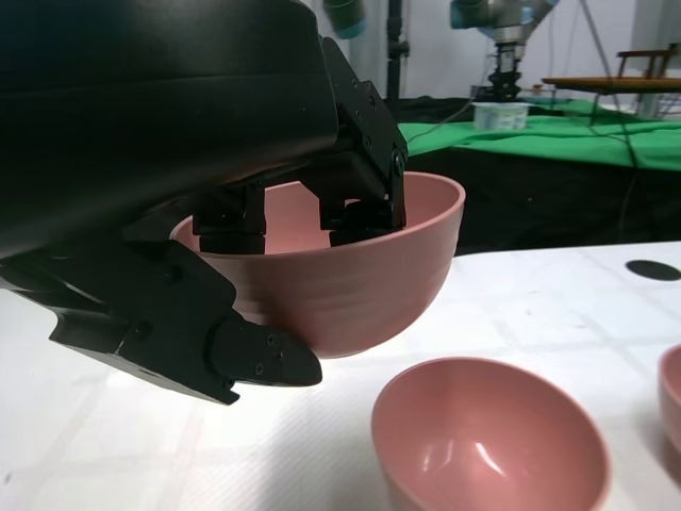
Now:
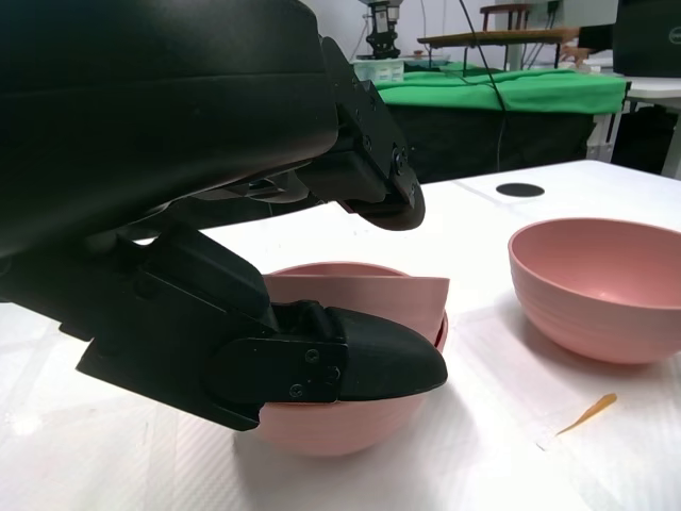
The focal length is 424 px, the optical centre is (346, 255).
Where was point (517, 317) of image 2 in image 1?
[656, 435]
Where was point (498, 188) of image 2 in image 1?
[628, 265]
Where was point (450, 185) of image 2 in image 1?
[575, 255]
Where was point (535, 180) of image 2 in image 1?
[672, 259]
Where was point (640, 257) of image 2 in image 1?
out of view
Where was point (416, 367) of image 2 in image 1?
on the gripper
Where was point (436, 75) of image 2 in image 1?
[560, 120]
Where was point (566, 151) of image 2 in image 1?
out of view
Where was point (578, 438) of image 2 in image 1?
out of view
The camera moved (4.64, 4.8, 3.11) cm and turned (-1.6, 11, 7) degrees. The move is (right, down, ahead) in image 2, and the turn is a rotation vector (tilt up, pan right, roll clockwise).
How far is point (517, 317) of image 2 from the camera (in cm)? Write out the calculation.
Match in image 1: (656, 435)
Lens distortion: small
Without the rotation = (656, 435) rotated by (1.6, -11, -7) degrees = (559, 372)
Disparity in y = 372 - 317 = 55 px
Pixels from centre = 372 - 255 = 117 px
Depth = (focal length * move down - pixels from centre * move ahead) / disparity = (424 * 4.8 - 117 * 3.11) / 55 = (2035.2 - 363.87) / 55 = 1671.33 / 55 = 30.4 cm
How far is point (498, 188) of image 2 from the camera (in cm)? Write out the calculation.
Match in image 1: (628, 265)
Lens distortion: small
Without the rotation = (628, 265) rotated by (1.6, -11, -7) degrees = (522, 226)
Disparity in y = 226 - 188 = 38 px
Pixels from centre = 226 - 255 = -29 px
Depth = (focal length * move down - pixels from centre * move ahead) / disparity = (424 * 4.8 - (-29) * 3.11) / 38 = (2035.2 - (-90.19)) / 38 = 2125.39 / 38 = 55.9 cm
